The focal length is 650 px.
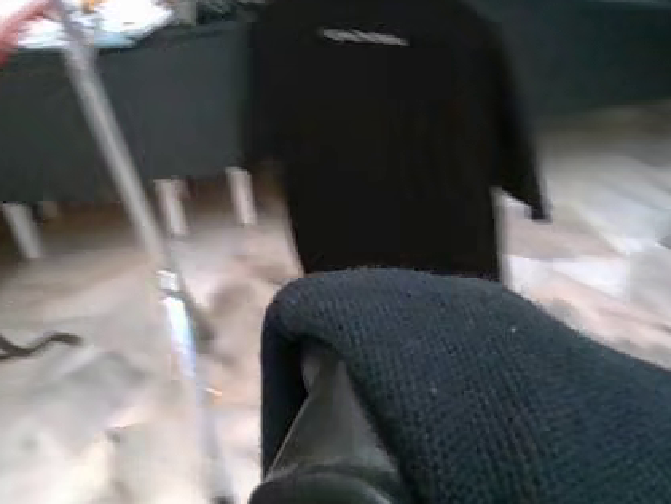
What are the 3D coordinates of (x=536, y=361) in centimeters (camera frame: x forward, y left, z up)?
(7.2, -2.2, -1.2)

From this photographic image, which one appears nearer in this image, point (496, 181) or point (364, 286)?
point (364, 286)

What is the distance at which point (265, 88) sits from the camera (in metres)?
0.955

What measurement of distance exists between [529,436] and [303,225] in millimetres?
1005

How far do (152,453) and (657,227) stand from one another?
4.158ft

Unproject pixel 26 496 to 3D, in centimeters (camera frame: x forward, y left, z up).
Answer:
(104.6, 52.5, -41.5)

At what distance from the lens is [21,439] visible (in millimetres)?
1158

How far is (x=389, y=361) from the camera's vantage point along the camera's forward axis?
73 mm

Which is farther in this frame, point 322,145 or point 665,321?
point 665,321

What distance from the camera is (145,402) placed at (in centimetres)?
121.7

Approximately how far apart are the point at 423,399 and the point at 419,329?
0.012 meters

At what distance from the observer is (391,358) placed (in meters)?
0.074

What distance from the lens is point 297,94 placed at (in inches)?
36.39

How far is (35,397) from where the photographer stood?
1.253 meters

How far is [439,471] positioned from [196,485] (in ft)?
3.506

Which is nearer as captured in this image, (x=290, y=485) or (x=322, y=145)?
(x=290, y=485)

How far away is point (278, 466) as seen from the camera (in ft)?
0.222

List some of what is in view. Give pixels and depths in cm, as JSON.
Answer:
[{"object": "dark garment", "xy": [553, 437], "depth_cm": 6.4}]
